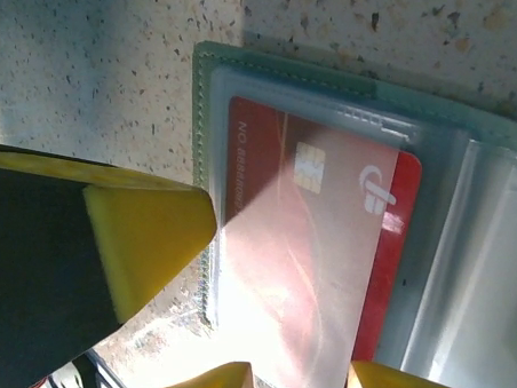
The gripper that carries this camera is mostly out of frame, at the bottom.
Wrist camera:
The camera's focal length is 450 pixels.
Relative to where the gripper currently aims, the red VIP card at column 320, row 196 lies 0.5 cm to the right and 3.0 cm up.
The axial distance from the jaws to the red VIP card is 2.9 cm.
